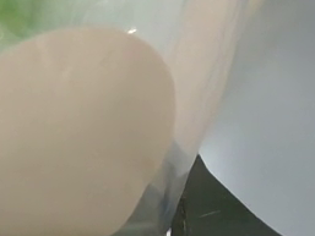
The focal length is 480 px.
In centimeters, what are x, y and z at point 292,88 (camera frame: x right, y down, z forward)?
(4.9, -1.1, 17.3)

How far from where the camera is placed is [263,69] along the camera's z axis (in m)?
0.177

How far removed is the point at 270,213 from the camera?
176 millimetres

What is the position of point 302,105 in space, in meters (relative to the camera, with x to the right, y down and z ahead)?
(0.052, -0.005, 0.171)

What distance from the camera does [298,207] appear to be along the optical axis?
172 mm

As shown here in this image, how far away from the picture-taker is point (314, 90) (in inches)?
6.68

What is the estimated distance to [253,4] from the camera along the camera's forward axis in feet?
0.591

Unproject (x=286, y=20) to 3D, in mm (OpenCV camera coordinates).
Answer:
(47, -36, 174)

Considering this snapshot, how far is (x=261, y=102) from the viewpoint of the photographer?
17.8 cm

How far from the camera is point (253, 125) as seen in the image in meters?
0.179

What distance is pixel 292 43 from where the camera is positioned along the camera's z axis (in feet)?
0.567

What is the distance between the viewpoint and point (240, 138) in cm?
18.1
